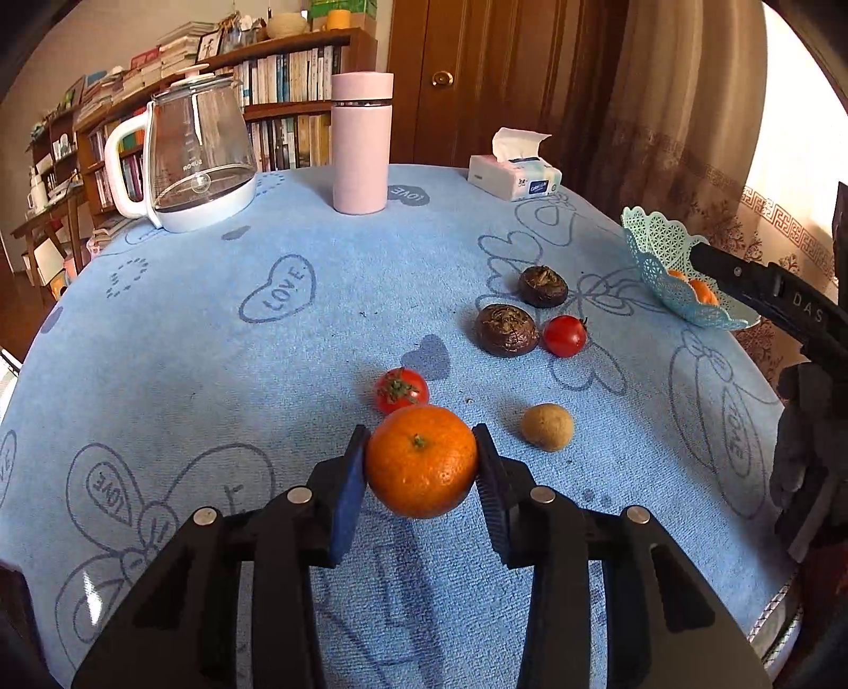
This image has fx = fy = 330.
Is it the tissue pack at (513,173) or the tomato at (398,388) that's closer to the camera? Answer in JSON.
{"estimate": "tomato"}
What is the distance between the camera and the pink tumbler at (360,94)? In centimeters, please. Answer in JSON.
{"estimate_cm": 24.1}
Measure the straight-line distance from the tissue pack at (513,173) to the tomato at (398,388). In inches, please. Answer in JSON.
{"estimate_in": 14.8}
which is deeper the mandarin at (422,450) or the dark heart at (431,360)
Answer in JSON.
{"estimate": "dark heart"}
